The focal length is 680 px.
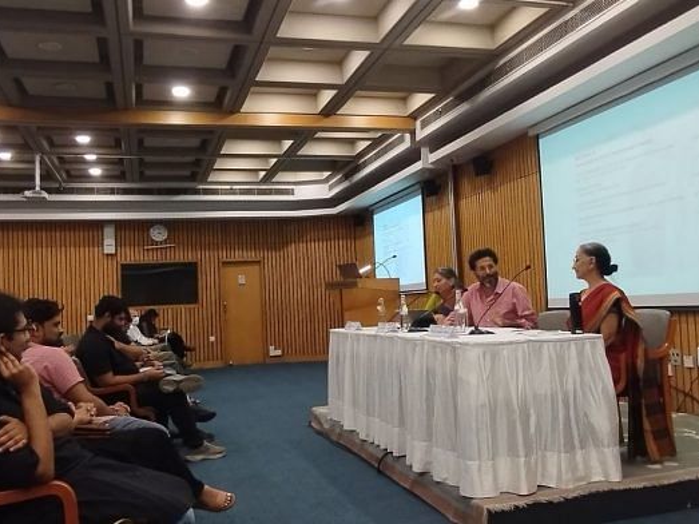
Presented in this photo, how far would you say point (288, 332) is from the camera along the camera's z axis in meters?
12.0

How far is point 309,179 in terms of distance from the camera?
11.7 m

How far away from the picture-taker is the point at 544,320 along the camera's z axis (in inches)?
188

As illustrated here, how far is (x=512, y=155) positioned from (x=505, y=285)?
8.76ft

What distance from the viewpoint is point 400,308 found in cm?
450

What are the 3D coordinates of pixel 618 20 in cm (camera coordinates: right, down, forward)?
(186, -167, 467)

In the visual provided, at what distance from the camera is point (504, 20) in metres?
5.53

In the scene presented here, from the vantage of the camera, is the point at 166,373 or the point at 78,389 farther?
the point at 166,373

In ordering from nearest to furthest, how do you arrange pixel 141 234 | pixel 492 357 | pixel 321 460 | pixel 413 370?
pixel 492 357
pixel 413 370
pixel 321 460
pixel 141 234

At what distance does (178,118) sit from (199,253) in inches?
198

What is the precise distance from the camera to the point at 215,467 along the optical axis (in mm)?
4278

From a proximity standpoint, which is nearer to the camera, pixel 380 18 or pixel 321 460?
pixel 321 460

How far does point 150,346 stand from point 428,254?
378cm

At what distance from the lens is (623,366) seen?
341 cm

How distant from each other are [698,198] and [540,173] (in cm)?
189

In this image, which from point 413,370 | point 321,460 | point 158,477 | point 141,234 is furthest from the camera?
point 141,234

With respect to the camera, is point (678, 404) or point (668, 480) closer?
point (668, 480)

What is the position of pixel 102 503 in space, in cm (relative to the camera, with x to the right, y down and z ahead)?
(-72, 70, 197)

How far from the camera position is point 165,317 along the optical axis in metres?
11.4

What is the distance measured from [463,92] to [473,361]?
440 centimetres

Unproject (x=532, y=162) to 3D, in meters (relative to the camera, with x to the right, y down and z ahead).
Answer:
(1.76, -0.96, 6.48)

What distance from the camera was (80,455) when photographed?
2128 mm

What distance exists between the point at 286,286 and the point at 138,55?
22.3ft
